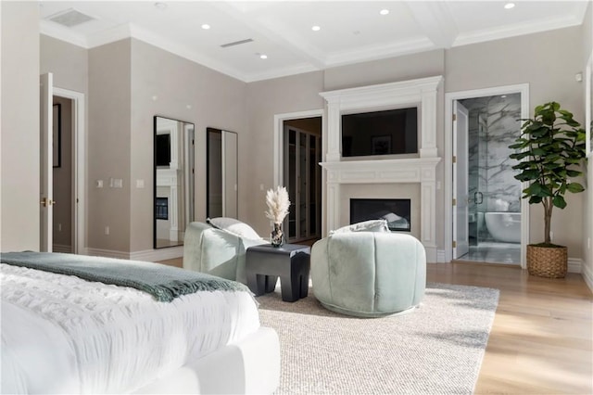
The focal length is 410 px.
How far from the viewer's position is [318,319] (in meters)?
2.90

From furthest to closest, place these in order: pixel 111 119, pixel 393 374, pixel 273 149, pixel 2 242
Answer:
pixel 273 149 → pixel 111 119 → pixel 2 242 → pixel 393 374

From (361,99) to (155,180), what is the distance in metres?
3.17

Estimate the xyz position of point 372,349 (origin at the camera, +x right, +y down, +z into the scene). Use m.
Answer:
(0.44, 0.87, 2.36)

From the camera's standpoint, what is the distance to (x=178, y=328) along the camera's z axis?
4.33 ft

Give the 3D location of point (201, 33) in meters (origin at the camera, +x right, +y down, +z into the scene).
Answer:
(-1.26, -2.16, 5.41)

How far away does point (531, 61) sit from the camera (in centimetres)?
504

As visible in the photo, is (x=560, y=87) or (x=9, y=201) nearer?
(x=9, y=201)

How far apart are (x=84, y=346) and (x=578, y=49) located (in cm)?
576

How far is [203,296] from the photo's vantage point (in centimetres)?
149

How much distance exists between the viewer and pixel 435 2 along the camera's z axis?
14.0 feet

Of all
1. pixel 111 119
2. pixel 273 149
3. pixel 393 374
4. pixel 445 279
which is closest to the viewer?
pixel 393 374

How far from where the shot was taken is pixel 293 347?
2383 mm

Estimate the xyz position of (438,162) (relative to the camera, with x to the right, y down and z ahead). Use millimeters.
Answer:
(1927, -471, 5547)

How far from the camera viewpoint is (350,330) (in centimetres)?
268

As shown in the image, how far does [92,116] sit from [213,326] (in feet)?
16.6

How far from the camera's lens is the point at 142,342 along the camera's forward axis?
1196 mm

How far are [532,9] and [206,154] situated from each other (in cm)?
466

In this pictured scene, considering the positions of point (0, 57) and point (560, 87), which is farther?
point (560, 87)

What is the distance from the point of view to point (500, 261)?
5707 mm

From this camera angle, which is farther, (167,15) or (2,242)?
(167,15)

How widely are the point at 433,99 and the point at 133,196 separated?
4173 mm

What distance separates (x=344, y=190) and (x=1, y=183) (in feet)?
14.1
